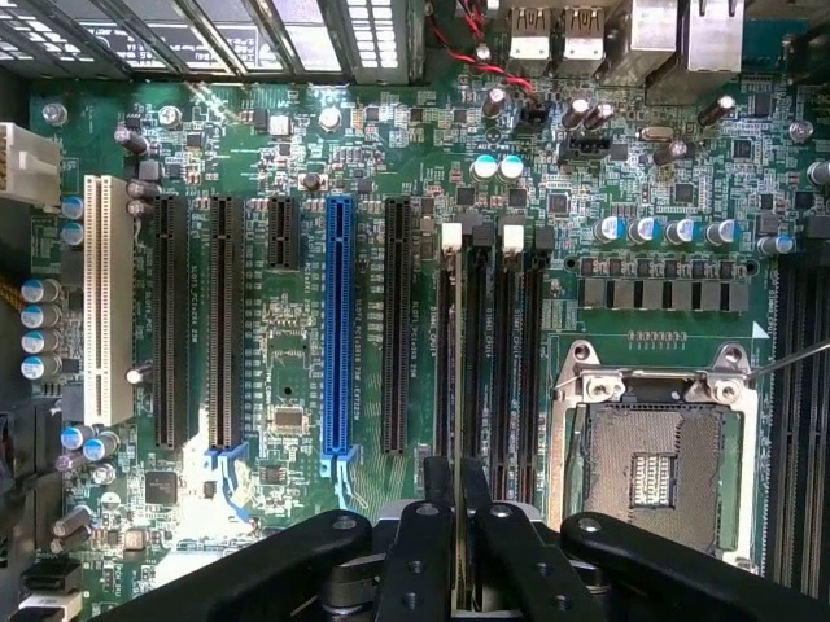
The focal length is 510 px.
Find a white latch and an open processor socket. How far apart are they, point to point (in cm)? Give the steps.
White latch: pixel (453, 236), depth ≈ 16.9 cm
Open processor socket: pixel (650, 467), depth ≈ 18.8 cm
Offset in the image plane ≈ 11.1 cm
Depth offset = 18.8 - 16.9 = 1.9 cm
Distance = √(offset in the image plane² + depth offset²) = √(11.1² + 1.9²) = 11.3 cm
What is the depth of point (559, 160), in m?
0.184
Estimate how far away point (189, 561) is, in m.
0.188
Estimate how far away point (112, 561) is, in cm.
19.1
